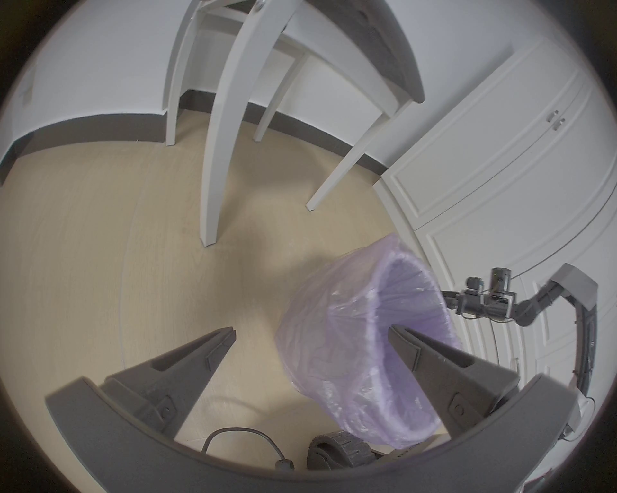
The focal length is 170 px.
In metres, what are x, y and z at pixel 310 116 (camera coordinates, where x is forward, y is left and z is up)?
(0.685, -0.015, 0.637)

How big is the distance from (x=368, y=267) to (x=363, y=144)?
1.094 feet

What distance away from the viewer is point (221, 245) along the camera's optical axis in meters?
0.33

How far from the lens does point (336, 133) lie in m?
0.80

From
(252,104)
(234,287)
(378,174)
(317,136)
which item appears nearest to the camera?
(234,287)

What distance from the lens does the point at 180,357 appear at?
0.162 ft

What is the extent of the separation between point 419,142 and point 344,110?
1.420ft

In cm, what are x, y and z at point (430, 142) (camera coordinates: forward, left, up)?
(64.3, -63.5, 54.1)

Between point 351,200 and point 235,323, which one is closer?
point 235,323

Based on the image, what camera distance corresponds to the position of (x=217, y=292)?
283 mm

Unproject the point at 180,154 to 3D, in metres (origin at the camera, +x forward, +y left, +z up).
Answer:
(0.368, 0.369, 0.269)

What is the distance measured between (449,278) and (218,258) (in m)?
0.90

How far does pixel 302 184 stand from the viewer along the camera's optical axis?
58.7cm

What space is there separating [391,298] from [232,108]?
1.114 feet

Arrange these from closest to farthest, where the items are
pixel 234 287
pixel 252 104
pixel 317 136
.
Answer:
pixel 234 287 → pixel 252 104 → pixel 317 136

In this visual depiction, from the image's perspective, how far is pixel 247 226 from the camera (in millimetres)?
386

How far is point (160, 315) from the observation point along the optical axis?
21.0 centimetres

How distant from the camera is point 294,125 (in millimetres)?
703

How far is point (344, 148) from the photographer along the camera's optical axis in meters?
0.91

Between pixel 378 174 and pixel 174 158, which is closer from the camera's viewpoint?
pixel 174 158

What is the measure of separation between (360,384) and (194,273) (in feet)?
1.02

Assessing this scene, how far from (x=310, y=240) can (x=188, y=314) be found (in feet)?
1.14

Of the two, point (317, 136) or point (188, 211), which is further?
point (317, 136)
